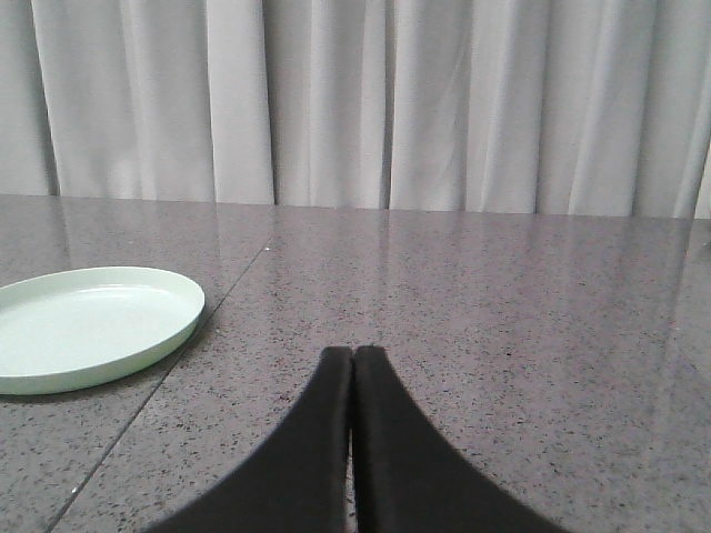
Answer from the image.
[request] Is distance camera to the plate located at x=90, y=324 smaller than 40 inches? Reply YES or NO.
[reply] YES
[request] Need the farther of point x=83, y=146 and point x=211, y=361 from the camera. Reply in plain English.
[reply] Farther: point x=83, y=146
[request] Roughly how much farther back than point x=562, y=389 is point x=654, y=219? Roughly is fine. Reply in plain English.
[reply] Point x=654, y=219 is farther by 16 inches.
